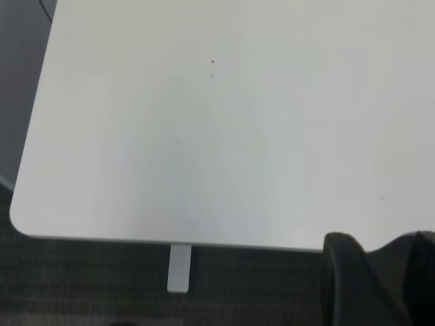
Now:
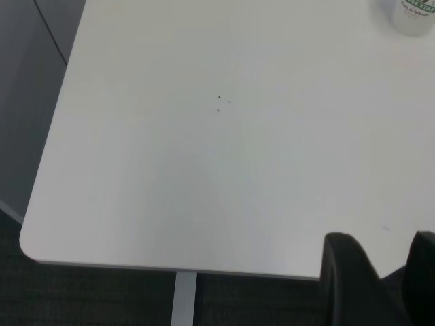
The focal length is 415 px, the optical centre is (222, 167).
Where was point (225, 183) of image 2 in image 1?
[219, 154]
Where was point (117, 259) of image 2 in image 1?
[110, 233]
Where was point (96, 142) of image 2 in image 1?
[84, 112]
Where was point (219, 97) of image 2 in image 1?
[212, 61]
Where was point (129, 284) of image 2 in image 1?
[125, 249]
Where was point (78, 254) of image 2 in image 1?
[70, 228]
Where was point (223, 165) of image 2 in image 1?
[217, 135]
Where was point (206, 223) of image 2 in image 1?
[201, 195]
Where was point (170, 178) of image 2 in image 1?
[163, 149]
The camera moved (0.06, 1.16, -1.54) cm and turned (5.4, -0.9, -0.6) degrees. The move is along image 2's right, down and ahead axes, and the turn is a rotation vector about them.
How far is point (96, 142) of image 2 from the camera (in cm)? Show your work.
Same point in image 1: (84, 112)
Lens distortion: small
With the camera's turn undone = (84, 112) rotated by (-5.4, 0.9, 0.6) degrees = (93, 150)
Shift in y = 150 - 142 = 8 px, too small to triangulate
Estimated depth ≈ 53.7 cm
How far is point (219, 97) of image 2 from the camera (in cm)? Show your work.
Same point in image 1: (212, 61)
Lens distortion: small
With the camera's turn undone = (212, 61) rotated by (-5.4, 0.9, 0.6) degrees = (220, 102)
Shift in y = 102 - 97 = 5 px, too small to triangulate
Estimated depth ≈ 56.5 cm
